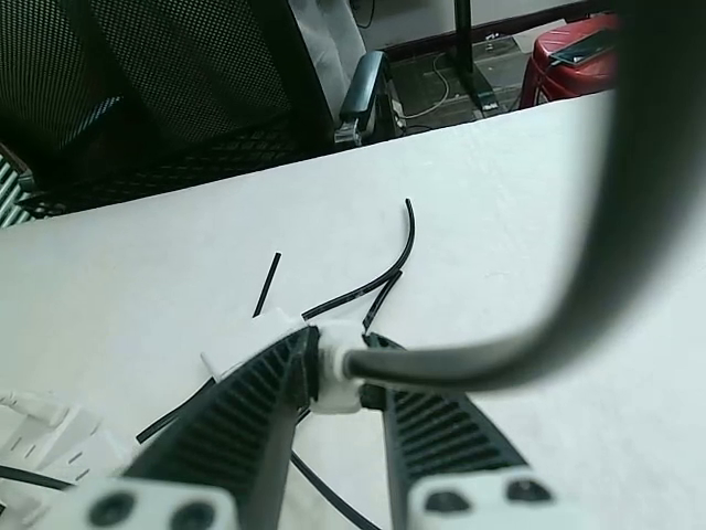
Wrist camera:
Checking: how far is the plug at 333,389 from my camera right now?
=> 12.3 cm
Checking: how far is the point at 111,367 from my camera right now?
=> 29.0 cm
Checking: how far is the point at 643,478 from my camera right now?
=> 20.2 cm
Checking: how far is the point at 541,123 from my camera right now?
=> 36.8 cm
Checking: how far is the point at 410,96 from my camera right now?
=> 153.6 cm
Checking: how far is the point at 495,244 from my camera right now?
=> 29.8 cm
